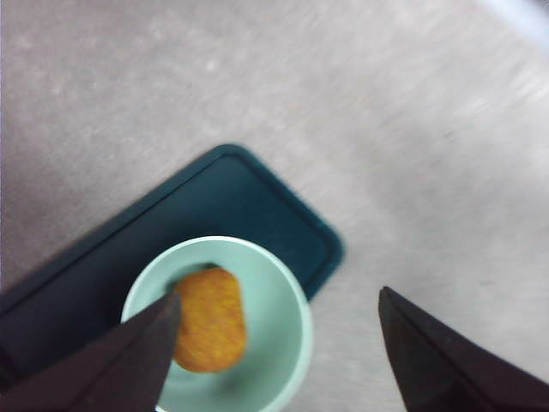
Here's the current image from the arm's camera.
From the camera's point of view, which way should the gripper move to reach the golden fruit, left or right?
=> left
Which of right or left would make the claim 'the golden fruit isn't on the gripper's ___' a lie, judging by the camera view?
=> left
